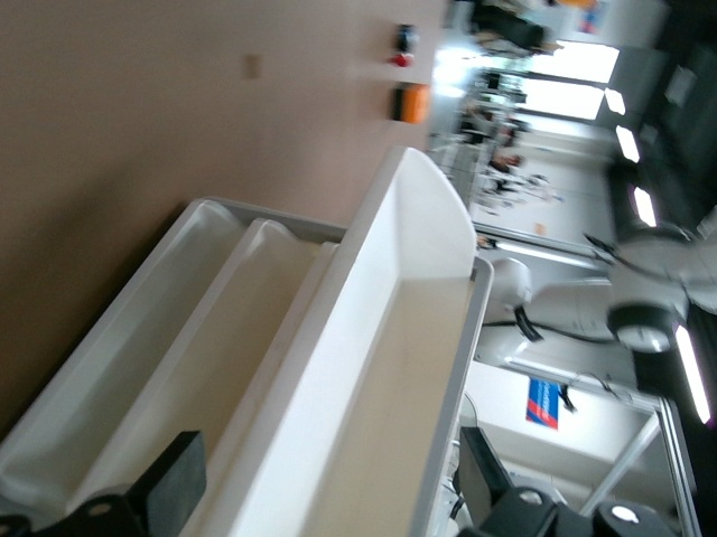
Input: Give a pixel on any drawer, and its distance along the optical axis in cm.
Output: <388, 336>, 34.2 cm
Input: How far from the camera would you say the spot at pixel <137, 418> is? Tell me briefly.
Output: I'd estimate 28.9 cm.
